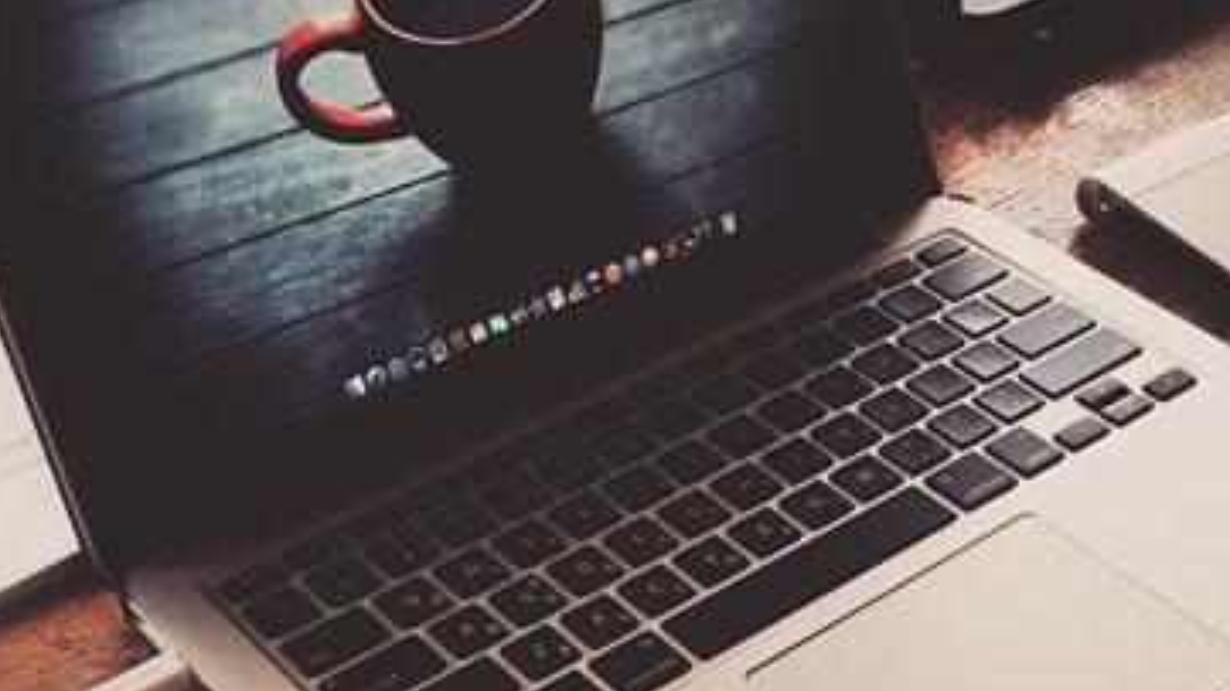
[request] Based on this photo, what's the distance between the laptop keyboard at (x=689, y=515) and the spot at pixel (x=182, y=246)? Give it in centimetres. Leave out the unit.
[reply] 15.3
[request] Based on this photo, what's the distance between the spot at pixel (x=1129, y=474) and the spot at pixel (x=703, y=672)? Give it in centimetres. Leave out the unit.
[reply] 13.9
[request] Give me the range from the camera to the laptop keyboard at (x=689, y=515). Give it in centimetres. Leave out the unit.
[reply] 57.4
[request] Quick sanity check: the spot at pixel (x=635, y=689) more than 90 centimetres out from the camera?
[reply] no
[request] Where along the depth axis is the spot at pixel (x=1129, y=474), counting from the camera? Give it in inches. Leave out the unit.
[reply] 23.0
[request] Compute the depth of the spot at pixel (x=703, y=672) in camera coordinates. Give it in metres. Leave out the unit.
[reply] 0.531
